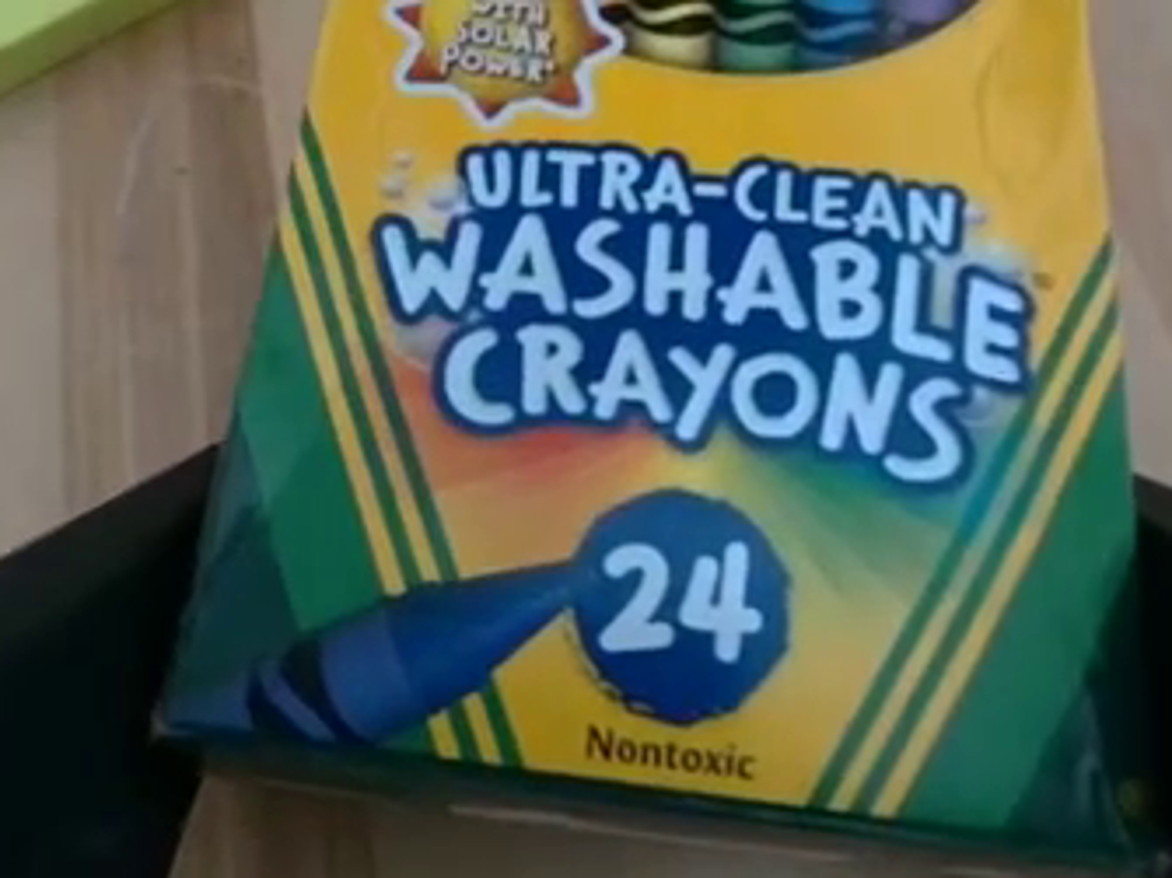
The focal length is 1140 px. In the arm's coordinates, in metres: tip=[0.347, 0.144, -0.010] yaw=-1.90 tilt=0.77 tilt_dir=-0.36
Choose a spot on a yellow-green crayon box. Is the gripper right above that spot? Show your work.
Yellow-green crayon box: pixel (673, 529)
Going straight down, the gripper lands at: (630, 484)
Offset right in the image ≈ 0.000 m
Offset up in the image ≈ -0.009 m
Image right, in the arm's axes = (cos(yaw), sin(yaw)) = (cos(-1.90), sin(-1.90)) = (-0.323, -0.946)
Image up, in the arm's axes = (-sin(yaw), cos(yaw)) = (0.946, -0.323)
Move = offset right * image right + offset up * image up = 0.000 * (-0.323, -0.946) + (-0.009) * (0.946, -0.323) = (-0.009, 0.003) m
Target = tip + move = (0.347, 0.144) + (-0.009, 0.003) = (0.338, 0.147) m
Distance to move = sqrt((-0.009)^2 + 0.003^2) = 0.009 m
Lined up (within 0.02 m)? 0.009 < 0.02, so yes
